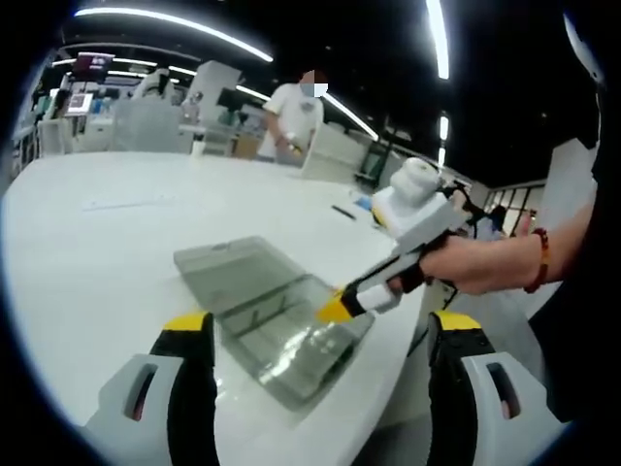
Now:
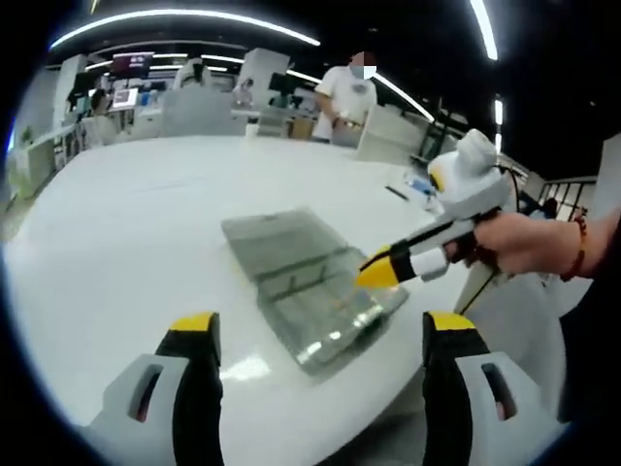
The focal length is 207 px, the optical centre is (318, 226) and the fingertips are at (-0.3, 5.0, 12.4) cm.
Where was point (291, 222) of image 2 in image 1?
[243, 251]
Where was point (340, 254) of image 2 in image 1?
[298, 282]
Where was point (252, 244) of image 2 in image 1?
[207, 276]
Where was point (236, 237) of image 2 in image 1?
[189, 269]
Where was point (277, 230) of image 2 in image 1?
[231, 259]
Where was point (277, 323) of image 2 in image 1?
[245, 360]
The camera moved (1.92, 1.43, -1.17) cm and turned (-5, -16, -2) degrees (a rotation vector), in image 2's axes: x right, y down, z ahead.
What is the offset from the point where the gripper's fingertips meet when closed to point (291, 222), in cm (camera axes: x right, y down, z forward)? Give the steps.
Match in image 1: (243, 251)
Lens distortion: too large to triangulate
Estimated depth ≈ 36.4 cm
Right of the camera = (x − centre x) × depth / focal length = (291 − 318) × 36.4 / 207 = -4.7 cm
Down from the camera = (y − centre y) × depth / focal length = (222 − 226) × 36.4 / 207 = -0.7 cm
Offset = (right, down, depth) − fingertips = (-4.7, -0.7, 36.4) − (-0.3, 5.0, 12.4) = (-4.4, -5.7, 24.0) cm
Between the fingers? no
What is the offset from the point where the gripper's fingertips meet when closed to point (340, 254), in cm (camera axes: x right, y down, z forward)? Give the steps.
Match in image 1: (298, 282)
Lens distortion: small
With the camera's turn undone = (298, 282) rotated by (5, 16, 2) degrees = (355, 264)
Parallax in x = 355 − 340 = 15 px
Pixels from centre = 355 − 318 = 37 px
Depth = (focal length × move right − pixels from centre × move ahead) / parallax = (207 × 1.92 − 37 × (-1.17)) / 15 = (397.44 − (-43.29)) / 15 = 440.73 / 15 = 29.4 cm
Right of the camera ≈ 3.0 cm
Down from the camera ≈ 4.1 cm
Offset = (right, down, depth) − fingertips = (3.0, 4.1, 29.4) − (-0.3, 5.0, 12.4) = (3.3, -0.9, 17.0) cm
Between the fingers? no
